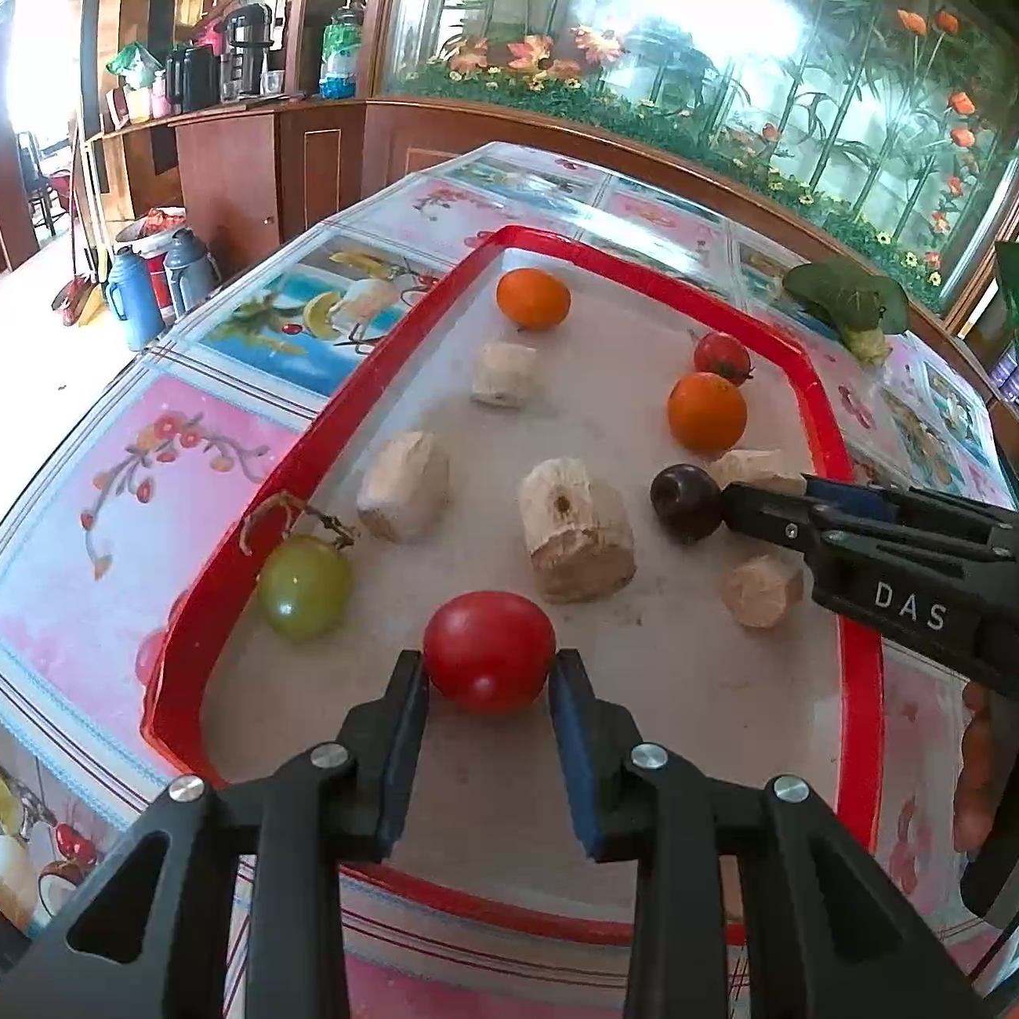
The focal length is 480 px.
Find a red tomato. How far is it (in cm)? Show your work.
Location: (490, 651)
Endpoints: (423, 653), (554, 653)
Span in the image = 554 - 423 = 131 px
Physical span ≈ 3.1 cm
Distance = focal length * physical span / span in the image = 480 * 3.1 / 131 = 11.4 cm
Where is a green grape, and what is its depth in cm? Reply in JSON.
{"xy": [303, 586], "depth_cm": 11.5}
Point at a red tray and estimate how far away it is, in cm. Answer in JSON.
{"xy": [862, 706], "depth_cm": 12.0}
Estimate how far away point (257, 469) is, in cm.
15.5
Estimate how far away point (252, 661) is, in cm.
11.8
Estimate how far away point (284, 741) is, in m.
0.110
